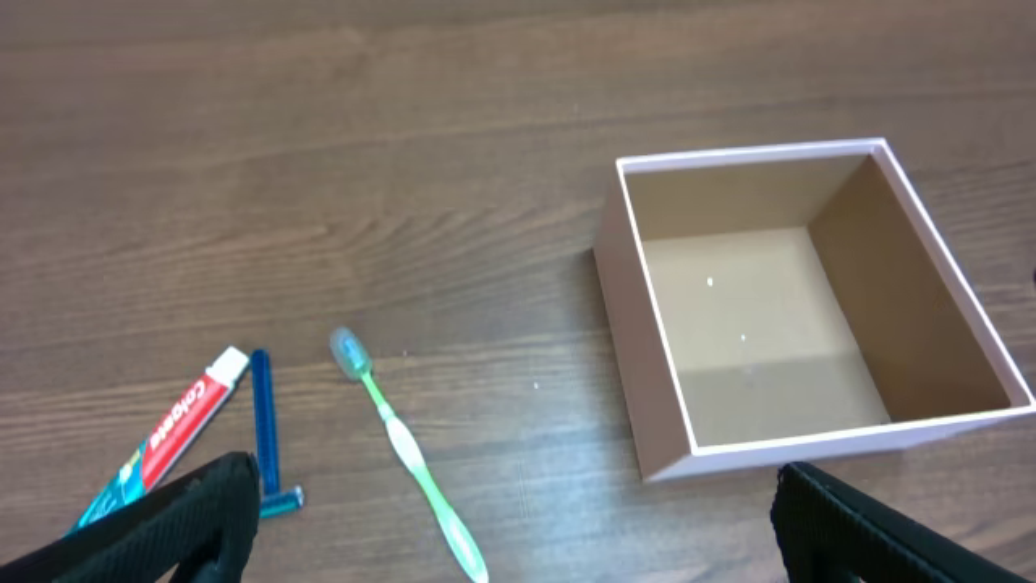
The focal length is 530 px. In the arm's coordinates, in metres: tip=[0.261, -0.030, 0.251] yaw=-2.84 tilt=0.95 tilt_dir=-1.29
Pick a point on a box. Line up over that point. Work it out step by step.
Box: pixel (806, 340)
Going straight down, the gripper lands at: (503, 546)
Offset right in the picture ≈ 0.224 m
Offset up in the picture ≈ 0.142 m
Picture right, in the arm's axes = (cos(yaw), sin(yaw)) = (cos(-2.84), sin(-2.84)) = (-0.955, -0.297)
Picture up, in the arm's axes = (-sin(yaw), cos(yaw)) = (0.297, -0.955)
Move = offset right × picture right + offset up × picture up = 0.224 × (-0.955, -0.297) + 0.142 × (0.297, -0.955) = (-0.172, -0.202) m
Goal = tip + move = (0.261, -0.030) + (-0.172, -0.202) = (0.089, -0.232) m
Distance to move = √((-0.172)² + (-0.202)²) = 0.265 m
Lined up before the move (within 0.02 m)? 0.265 ≥ 0.02, so no
